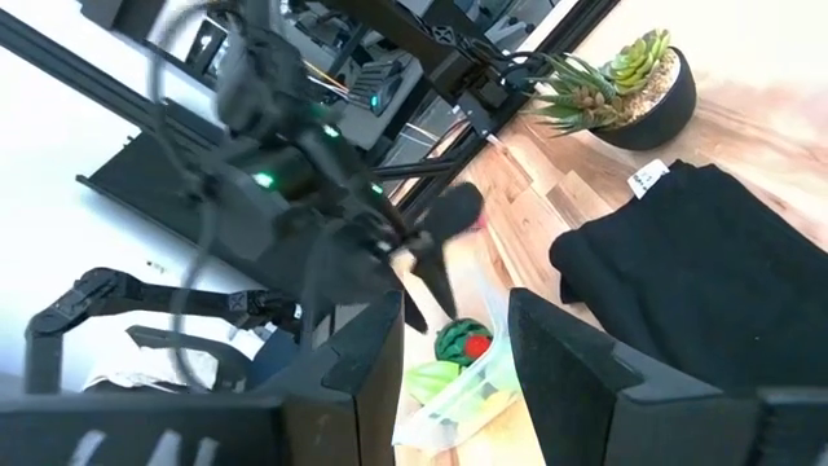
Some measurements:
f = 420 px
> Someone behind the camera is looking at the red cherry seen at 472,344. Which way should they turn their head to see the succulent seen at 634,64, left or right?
right
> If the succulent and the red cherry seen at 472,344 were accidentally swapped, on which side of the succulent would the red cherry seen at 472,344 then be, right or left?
right
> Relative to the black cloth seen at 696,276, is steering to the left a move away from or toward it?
away from
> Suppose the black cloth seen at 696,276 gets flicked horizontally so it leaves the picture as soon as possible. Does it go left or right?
right
